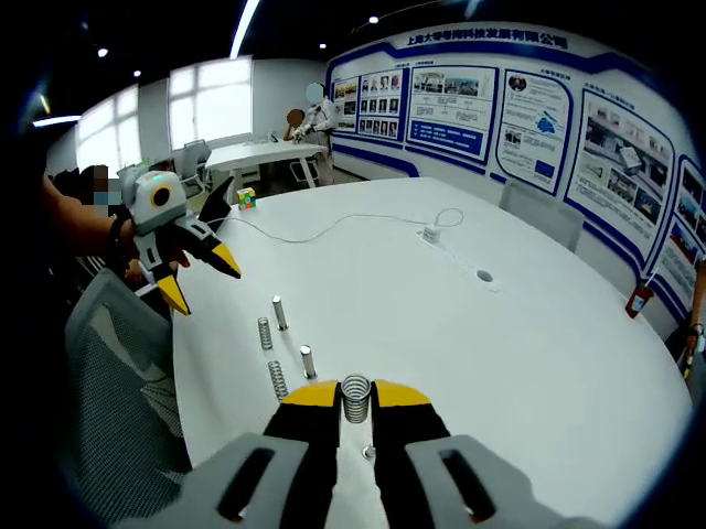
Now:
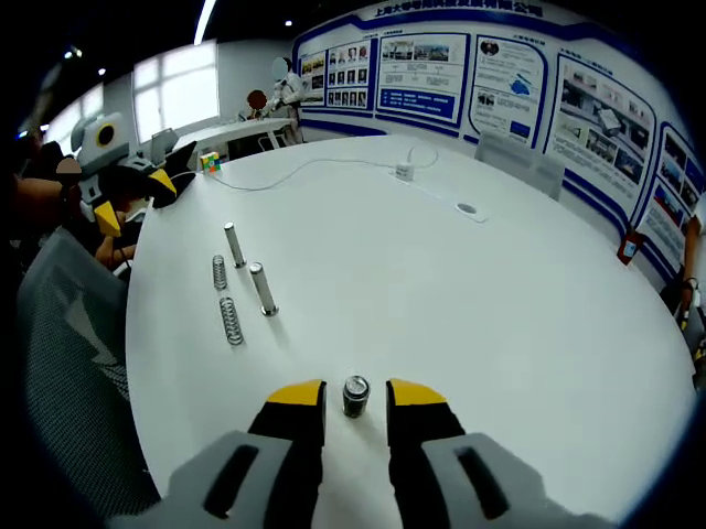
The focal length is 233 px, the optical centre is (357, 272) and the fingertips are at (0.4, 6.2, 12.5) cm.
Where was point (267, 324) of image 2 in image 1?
[307, 381]
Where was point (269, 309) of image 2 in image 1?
[310, 373]
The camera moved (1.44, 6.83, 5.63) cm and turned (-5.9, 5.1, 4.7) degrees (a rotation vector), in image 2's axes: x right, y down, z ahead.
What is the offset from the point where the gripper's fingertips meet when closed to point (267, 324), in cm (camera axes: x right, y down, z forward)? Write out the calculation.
Same point in image 1: (307, 381)
Lens distortion: too large to triangulate
Estimated depth ≈ 20.7 cm
Right of the camera ≈ -8.6 cm
Down from the camera ≈ 5.0 cm
Offset = (right, down, depth) − fingertips = (-8.6, 5.0, 20.7) − (0.4, 6.2, 12.5) = (-9.0, -1.2, 8.2) cm
Would closing now pinch that exact spot? no
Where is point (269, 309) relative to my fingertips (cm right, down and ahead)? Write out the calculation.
Same point in image 1: (310, 373)
Lens distortion: too large to triangulate
Estimated depth ≈ 21.2 cm
Right of the camera ≈ -8.5 cm
Down from the camera ≈ 3.6 cm
Offset = (right, down, depth) − fingertips = (-8.5, 3.6, 21.2) − (0.4, 6.2, 12.5) = (-8.9, -2.6, 8.7) cm
Would closing now pinch that exact spot? no
